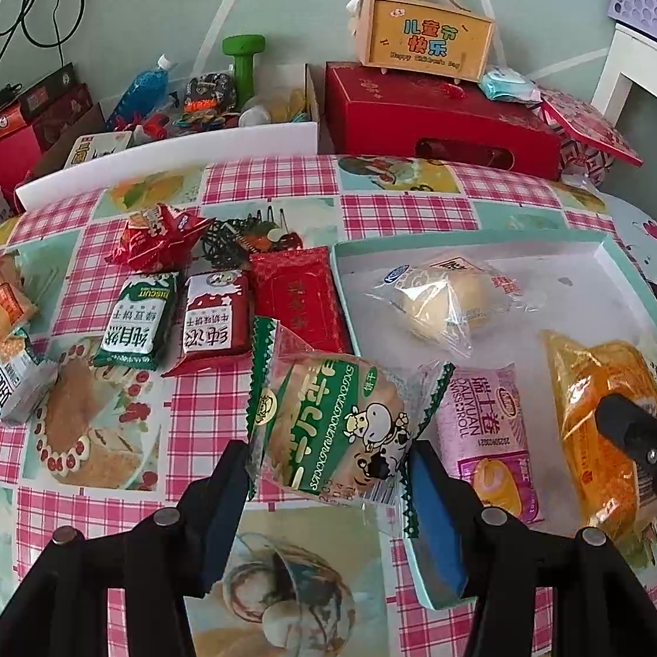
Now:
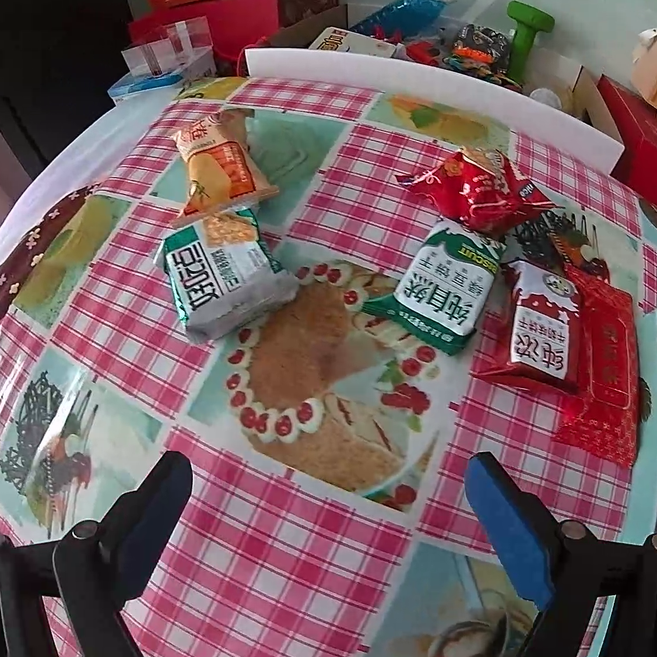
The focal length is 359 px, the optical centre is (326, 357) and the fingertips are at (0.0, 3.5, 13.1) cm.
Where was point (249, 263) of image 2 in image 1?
[22, 365]
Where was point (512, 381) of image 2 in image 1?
[196, 367]
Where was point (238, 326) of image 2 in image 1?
[33, 409]
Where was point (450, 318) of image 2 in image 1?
[135, 345]
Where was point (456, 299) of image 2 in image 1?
[138, 330]
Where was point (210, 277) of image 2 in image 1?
[5, 383]
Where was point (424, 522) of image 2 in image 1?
[169, 494]
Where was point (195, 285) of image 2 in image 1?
out of view
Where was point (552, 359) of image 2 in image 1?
[216, 337]
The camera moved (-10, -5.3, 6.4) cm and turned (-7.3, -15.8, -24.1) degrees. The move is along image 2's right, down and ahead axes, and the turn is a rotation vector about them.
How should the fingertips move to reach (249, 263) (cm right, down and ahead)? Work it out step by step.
In image 1: (22, 365)
Lens distortion: too large to triangulate
Depth ≈ 16.6 cm
Right of the camera ≈ -3.7 cm
Down from the camera ≈ -4.5 cm
Offset = (right, down, depth) - fingertips = (-3.7, -4.5, 16.6) - (0.0, 3.5, 13.1) = (-3.7, -8.0, 3.5) cm
Between the fingers? no
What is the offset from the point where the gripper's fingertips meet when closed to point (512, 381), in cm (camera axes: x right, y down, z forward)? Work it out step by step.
In image 1: (196, 367)
Lens distortion: too large to triangulate
Depth ≈ 14.8 cm
Right of the camera ≈ 8.5 cm
Down from the camera ≈ 1.1 cm
Offset = (right, down, depth) - fingertips = (8.5, 1.1, 14.8) - (0.0, 3.5, 13.1) = (8.5, -2.4, 1.7) cm
Between the fingers? no
